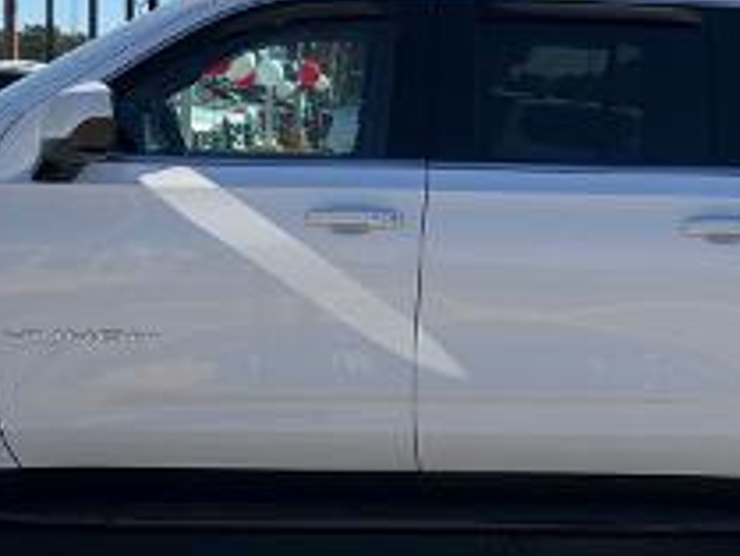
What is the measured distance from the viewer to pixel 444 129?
5.33 metres

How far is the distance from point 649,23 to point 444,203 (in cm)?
82

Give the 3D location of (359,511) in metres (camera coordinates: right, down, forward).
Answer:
(-0.03, 0.66, 5.34)

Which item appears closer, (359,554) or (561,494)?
(561,494)

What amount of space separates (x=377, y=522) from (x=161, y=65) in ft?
4.69

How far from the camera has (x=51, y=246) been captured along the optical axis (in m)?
5.22

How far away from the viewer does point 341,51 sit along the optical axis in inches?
214

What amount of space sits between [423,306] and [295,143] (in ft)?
1.97

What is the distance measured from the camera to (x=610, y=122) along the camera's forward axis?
5380 mm

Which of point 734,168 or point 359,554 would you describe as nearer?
point 734,168

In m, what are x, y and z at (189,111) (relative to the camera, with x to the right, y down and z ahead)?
(-0.51, -0.47, 5.38)

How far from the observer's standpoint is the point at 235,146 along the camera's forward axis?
5.36 metres

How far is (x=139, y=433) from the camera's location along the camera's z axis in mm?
5277

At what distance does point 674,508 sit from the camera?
539 cm

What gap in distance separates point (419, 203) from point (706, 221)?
80 cm

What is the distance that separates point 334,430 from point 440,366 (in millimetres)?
347

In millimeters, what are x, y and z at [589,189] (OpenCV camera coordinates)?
(612, -247, 5249)

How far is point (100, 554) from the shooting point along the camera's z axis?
6.40 meters

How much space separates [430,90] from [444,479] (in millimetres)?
1108

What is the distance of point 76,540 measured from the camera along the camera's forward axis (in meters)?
6.56

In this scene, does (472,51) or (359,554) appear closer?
(472,51)
